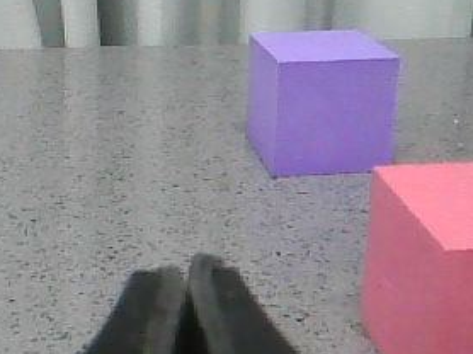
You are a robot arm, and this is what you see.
**Jaw opening for the purple cube?**
7.7 cm.

**Estimate how far from the lens the purple cube is.**
40.4 cm.

